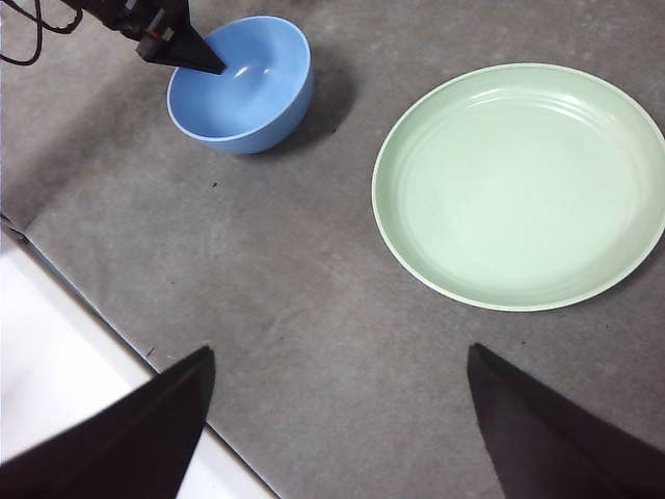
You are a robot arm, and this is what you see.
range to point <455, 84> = 37.9 centimeters
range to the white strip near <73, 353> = 40.4 centimeters
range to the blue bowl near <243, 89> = 46.7 centimeters
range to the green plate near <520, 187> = 35.2 centimeters
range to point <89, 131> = 51.5 centimeters
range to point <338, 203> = 39.4 centimeters
